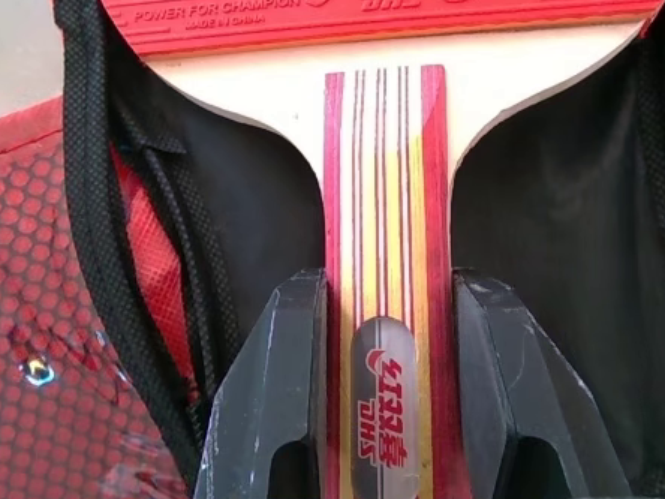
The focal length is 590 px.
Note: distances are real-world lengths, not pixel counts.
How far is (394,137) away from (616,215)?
59 mm

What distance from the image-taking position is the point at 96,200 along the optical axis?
0.463 ft

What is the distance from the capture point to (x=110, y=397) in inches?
5.74

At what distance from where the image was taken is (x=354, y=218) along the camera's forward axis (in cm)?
11.7

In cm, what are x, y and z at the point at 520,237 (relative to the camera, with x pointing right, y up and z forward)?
(4.4, 0.3, 13.9)

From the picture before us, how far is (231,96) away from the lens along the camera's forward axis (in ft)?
0.427

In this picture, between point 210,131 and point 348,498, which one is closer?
point 348,498

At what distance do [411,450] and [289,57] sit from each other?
0.282 ft

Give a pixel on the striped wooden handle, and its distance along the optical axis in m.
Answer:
(385, 180), 0.118 m

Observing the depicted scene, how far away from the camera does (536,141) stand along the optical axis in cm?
13.9

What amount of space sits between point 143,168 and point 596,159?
11.0cm

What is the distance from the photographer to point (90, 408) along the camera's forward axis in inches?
5.74

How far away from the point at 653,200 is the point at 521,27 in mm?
52

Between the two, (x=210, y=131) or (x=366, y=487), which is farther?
(x=210, y=131)

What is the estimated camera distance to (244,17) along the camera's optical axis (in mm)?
133

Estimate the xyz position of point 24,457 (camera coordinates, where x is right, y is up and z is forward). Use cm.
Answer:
(-7.6, -5.2, 14.6)

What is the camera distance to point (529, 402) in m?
0.081
